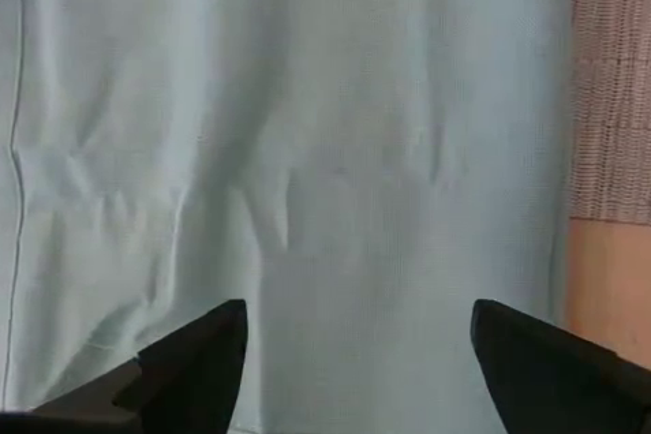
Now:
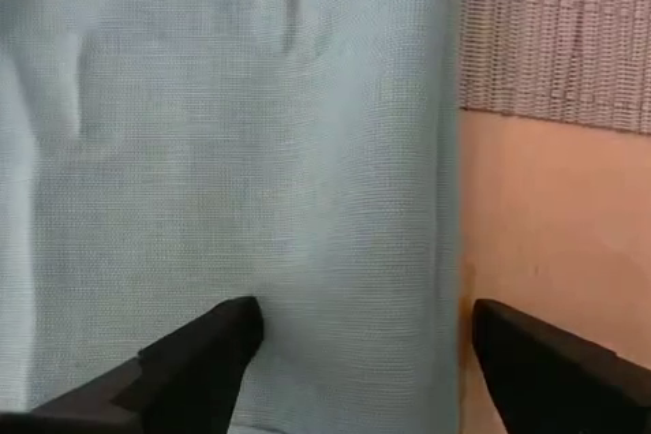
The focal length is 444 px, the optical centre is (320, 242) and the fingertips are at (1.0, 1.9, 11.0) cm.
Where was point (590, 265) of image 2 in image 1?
out of view
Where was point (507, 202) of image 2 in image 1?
[610, 292]
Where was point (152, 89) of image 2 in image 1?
[335, 210]
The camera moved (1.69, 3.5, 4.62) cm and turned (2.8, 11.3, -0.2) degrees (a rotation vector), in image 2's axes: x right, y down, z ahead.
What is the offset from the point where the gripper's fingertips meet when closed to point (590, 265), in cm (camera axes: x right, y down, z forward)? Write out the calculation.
Same point in image 1: out of view, so can't triangulate
Depth by eye ≈ 11.7 cm
Right of the camera = (x − centre x) × depth / focal length = (590 − 320) × 11.7 / 444 = 7.1 cm
Down from the camera = (y − centre y) × depth / focal length = (265 − 242) × 11.7 / 444 = 0.6 cm
From the fingertips = (right, down, depth) − fingertips = (7.1, 0.6, 11.7) − (1.0, 1.9, 11.0) = (6.1, -1.3, 0.7) cm
Between the fingers? no
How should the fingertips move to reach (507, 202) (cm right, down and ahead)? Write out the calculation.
Same point in image 1: (610, 292)
Lens distortion: small
Without the rotation = (610, 292) rotated by (-2.8, -11.3, 0.2) degrees = (499, 309)
Shift in y = 309 − 202 = 107 px
Pixels from centre = 309 − 242 = 67 px
Depth = (focal length × move down − pixels from centre × move ahead) / shift = (444 × 3.5 − 67 × 4.62) / 107 = (1554 − 309.54) / 107 = 1244.46 / 107 = 11.6 cm
Right of the camera = (x − centre x) × depth / focal length = (507 − 320) × 11.6 / 444 = 4.9 cm
Down from the camera = (y − centre y) × depth / focal length = (202 − 242) × 11.6 / 444 = -1.0 cm
From the fingertips = (right, down, depth) − fingertips = (4.9, -1.0, 11.6) − (1.0, 1.9, 11.0) = (3.9, -2.9, 0.6) cm
Between the fingers? no
